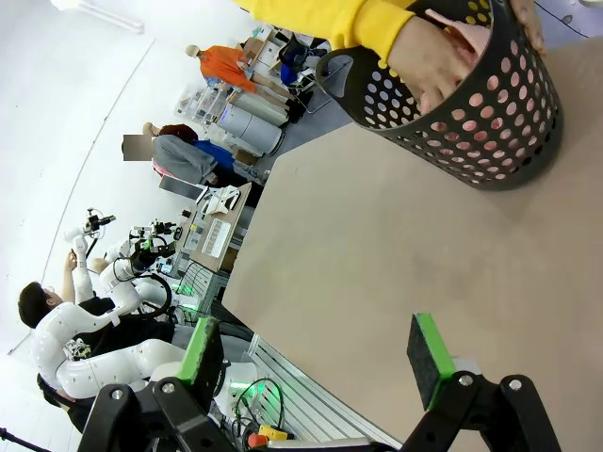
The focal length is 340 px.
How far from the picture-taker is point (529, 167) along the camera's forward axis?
0.334 metres

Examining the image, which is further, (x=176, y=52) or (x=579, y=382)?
(x=176, y=52)

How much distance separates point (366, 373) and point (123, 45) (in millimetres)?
4877

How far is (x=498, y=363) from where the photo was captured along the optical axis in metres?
0.316

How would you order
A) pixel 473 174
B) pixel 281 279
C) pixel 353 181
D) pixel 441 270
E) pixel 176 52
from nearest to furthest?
pixel 473 174
pixel 441 270
pixel 353 181
pixel 281 279
pixel 176 52

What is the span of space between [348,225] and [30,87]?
182.31 inches

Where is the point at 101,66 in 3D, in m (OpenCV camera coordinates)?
(-2.623, -2.171, 3.529)

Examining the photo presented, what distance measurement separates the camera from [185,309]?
2.053 m

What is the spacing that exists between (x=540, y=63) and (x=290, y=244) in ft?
2.352

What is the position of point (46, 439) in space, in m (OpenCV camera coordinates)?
(-3.111, 2.511, 2.719)

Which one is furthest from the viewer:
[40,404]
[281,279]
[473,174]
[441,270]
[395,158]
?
[40,404]

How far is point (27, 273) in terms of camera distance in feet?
10.224

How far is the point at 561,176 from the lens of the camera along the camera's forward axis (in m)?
0.324

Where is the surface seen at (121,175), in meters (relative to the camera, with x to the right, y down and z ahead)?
(-2.204, -0.695, 3.707)

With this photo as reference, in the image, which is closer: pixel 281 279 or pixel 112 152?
pixel 281 279

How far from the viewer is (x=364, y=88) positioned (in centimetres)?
42.8

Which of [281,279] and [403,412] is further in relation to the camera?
[281,279]

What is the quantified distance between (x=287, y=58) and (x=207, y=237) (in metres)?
2.296

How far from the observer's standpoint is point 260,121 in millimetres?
4085

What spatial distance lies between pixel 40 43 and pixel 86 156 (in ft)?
6.103

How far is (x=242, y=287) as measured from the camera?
1.071 m

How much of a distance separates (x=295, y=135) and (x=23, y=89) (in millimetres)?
3685

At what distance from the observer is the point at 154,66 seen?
3872 millimetres
